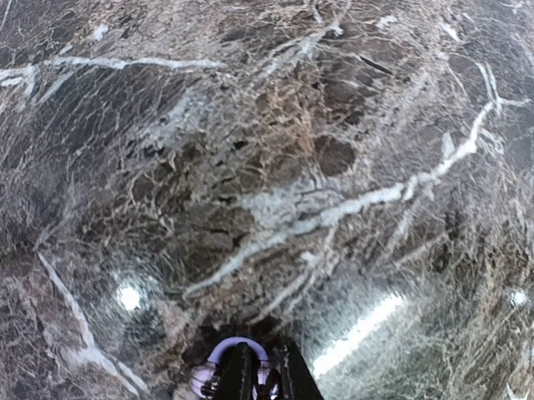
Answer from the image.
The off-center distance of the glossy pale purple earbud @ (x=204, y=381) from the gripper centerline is 2.3 cm to the left.
